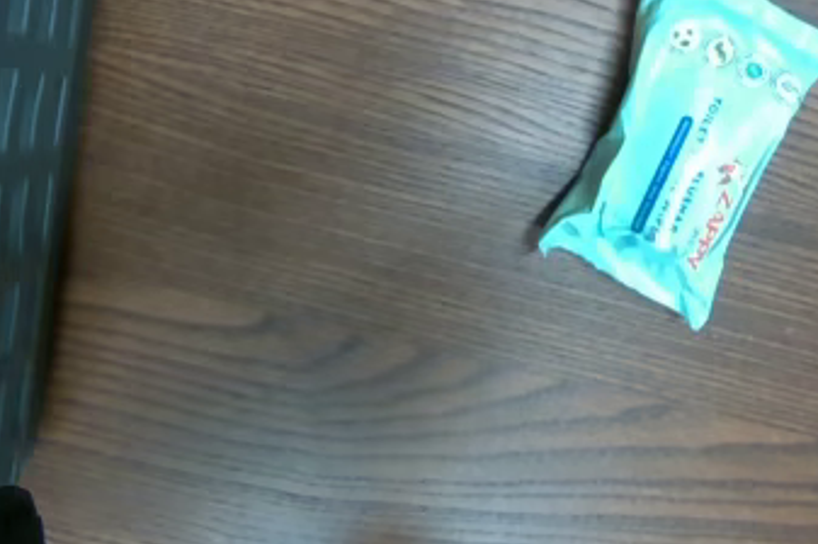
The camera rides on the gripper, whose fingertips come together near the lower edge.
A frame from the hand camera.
- left/right distance from the fingertips to the teal packet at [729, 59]
- Right by 0.109 metres
- After a 0.1 metres push forward along its pointing axis, is the end effector still shy of the teal packet? (yes/no)
- Yes
- As viewed from the wrist camera, by how much is the teal packet above or below the gripper's line?
- Up by 0.007 metres
